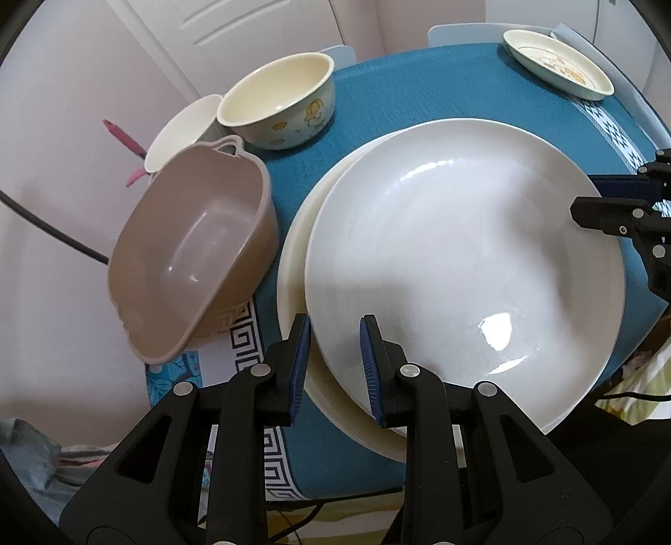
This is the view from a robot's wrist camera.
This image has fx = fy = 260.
Give me the depth of the white bowl near (180, 126).
24.1 centimetres
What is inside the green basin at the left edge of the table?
The basin is pinkish-beige, and it's empty.
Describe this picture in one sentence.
Black robot gripper fingers reach toward a table with a blue cloth that holds plates, bowls and a pinkish-beige basin, with a pale wall and a white door behind.
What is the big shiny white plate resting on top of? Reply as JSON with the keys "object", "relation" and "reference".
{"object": "big shiny white plate", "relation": "on", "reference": "cream-coloured plate"}
